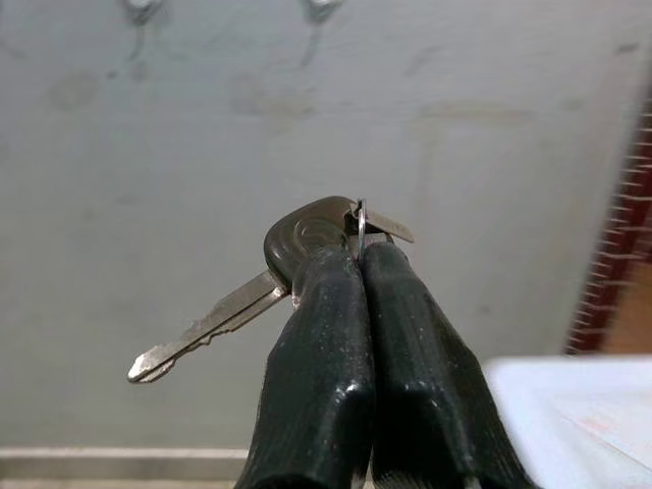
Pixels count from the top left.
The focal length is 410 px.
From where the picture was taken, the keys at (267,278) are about 12.0 centimeters away.
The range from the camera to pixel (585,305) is 78.6 centimeters.
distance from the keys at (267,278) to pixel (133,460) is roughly 101.2 centimeters
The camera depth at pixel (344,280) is 7.4 centimeters.
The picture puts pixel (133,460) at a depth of 91.7 centimeters.
